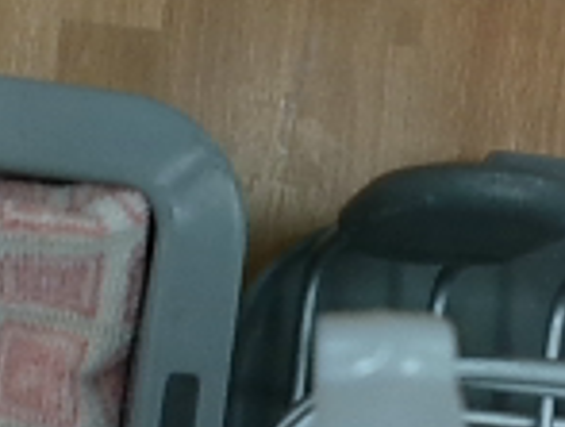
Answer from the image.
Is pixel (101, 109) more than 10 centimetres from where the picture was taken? Yes
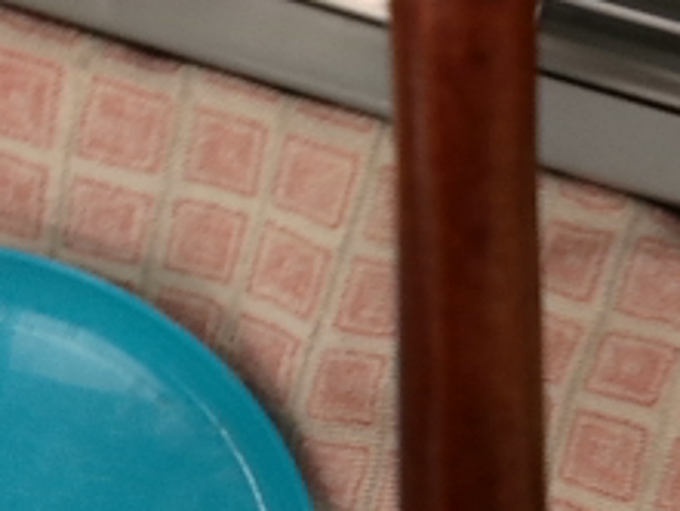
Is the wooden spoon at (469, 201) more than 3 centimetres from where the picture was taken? Yes
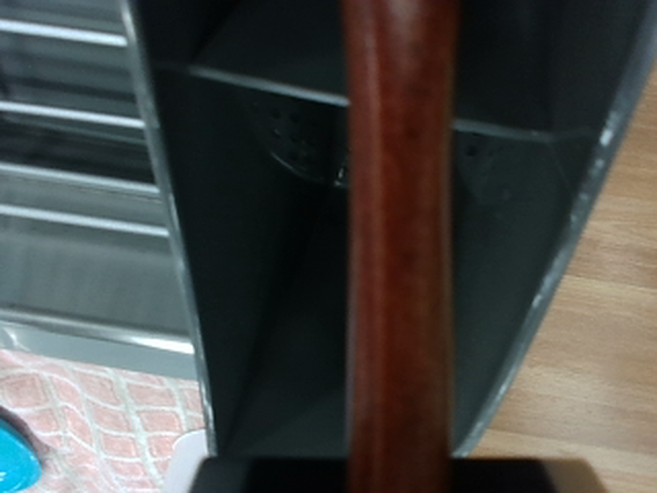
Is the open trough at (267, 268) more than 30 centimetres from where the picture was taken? No
